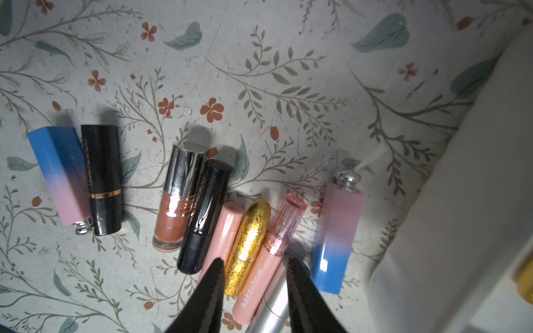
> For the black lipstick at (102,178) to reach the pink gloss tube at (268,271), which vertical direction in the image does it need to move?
down
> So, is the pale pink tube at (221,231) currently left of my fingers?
yes
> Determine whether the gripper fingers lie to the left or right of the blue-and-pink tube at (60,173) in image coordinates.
right
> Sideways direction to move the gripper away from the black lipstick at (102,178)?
right
